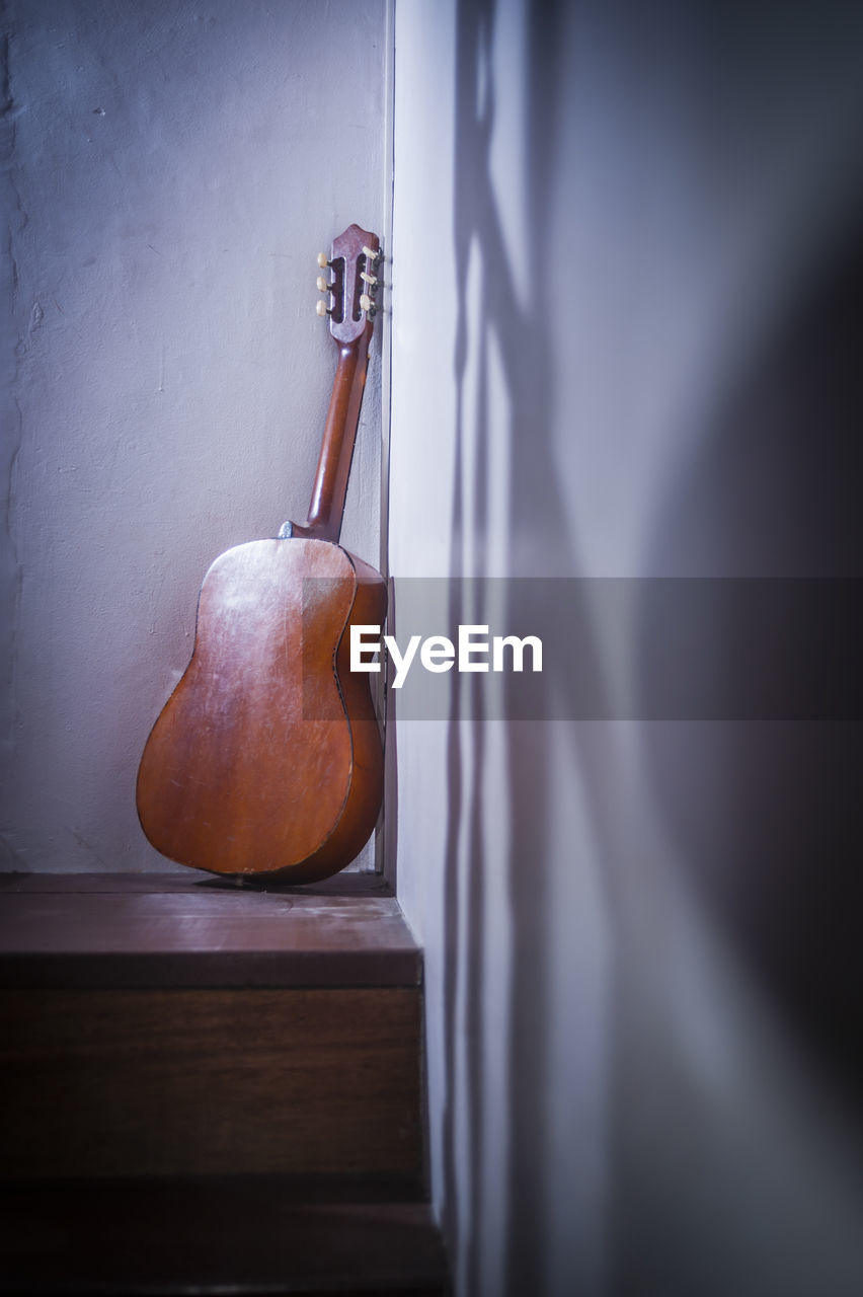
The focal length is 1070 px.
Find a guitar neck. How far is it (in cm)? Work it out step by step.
Pixel: (339, 440)
Endpoints: (319, 538), (368, 323)
Span in the image = √((368 - 319)² + (538 - 323)²) = 221 px
Physical span ≈ 34.9 cm
Depth = focal length · physical span / span in the image = 1070 · 34.9 / 221 = 169.0 cm
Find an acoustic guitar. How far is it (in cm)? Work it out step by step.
Pixel: (283, 662)
Endpoints: (241, 874), (366, 231)
Span in the image = √((366 - 241)² + (874 - 231)²) = 655 px
Physical span ≈ 93.0 cm
Depth = focal length · physical span / span in the image = 1070 · 93.0 / 655 = 151.9 cm
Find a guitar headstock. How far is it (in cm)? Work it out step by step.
Pixel: (350, 283)
Endpoints: (343, 341), (356, 226)
Span in the image = √((356 - 343)² + (341 - 226)²) = 116 px
Physical span ≈ 18.9 cm
Depth = focal length · physical span / span in the image = 1070 · 18.9 / 116 = 174.3 cm
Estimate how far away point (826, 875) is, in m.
0.556
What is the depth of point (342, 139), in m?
1.808
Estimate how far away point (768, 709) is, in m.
0.583
